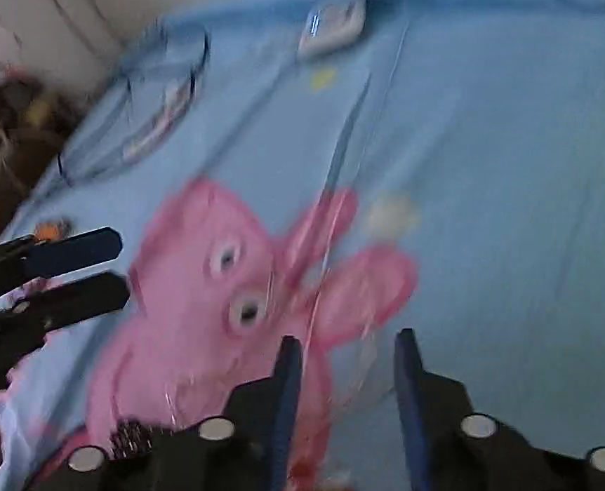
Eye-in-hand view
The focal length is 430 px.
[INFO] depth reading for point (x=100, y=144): 46.8 cm
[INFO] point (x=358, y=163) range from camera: 23.7 cm
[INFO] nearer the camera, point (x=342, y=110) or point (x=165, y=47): Point (x=342, y=110)
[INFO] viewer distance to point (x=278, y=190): 25.8 cm
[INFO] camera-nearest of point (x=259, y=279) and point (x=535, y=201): Point (x=535, y=201)
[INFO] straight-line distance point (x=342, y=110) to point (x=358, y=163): 5.3 cm
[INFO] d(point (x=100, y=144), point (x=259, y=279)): 35.5 cm
